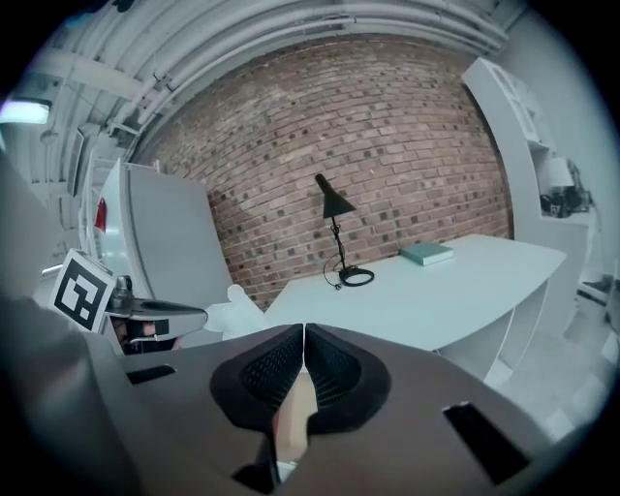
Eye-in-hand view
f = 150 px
the point at (343, 215) distance from lens:
0.742 metres.
camera range to the point at (270, 131):
0.697 metres.
the white wad located at (236, 311) depth value:
0.173 metres.
